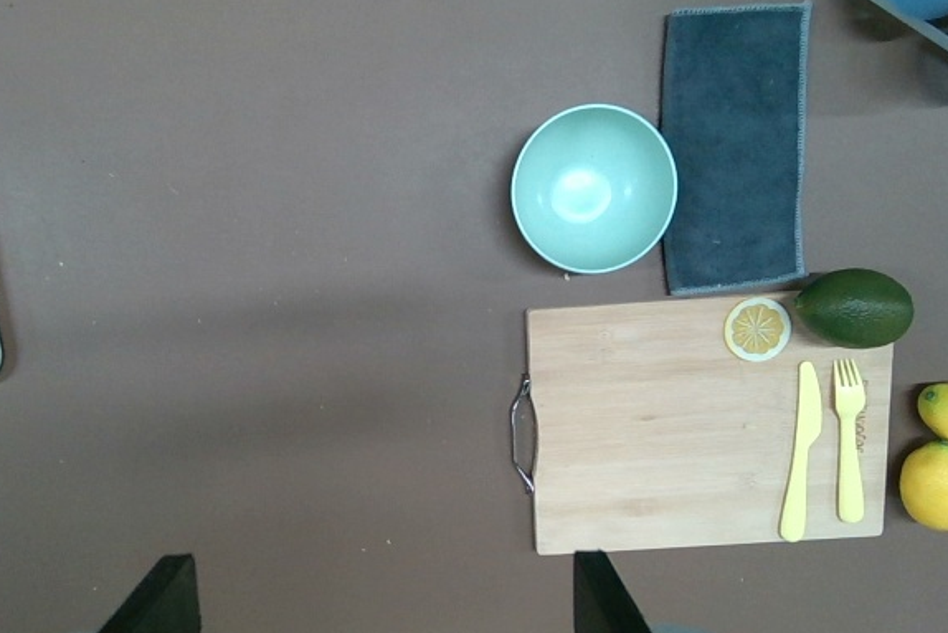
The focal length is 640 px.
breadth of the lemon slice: 0.057 metres
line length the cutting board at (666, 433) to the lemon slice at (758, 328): 0.125 metres
